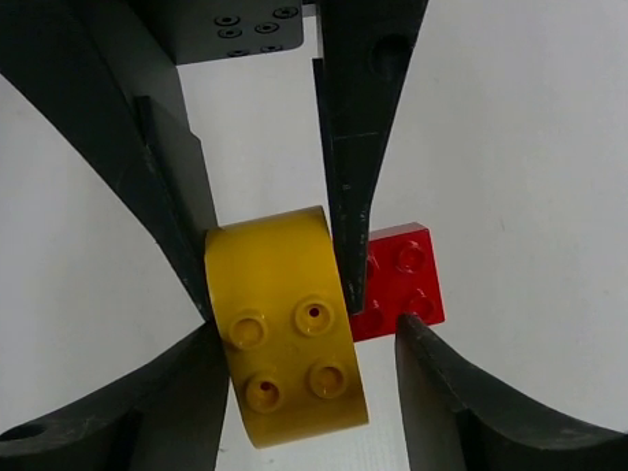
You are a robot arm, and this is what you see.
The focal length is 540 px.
will need to grip the yellow lego located at column 272, row 275, how wide is it
Use inches. -> 1.2 in
The red lego located at column 401, row 264 is how far from the yellow lego located at column 272, row 275? Use inches. -> 2.0 in or so.
So which is further, the red lego located at column 401, row 264 or the yellow lego located at column 272, row 275? -> The red lego is more distant.
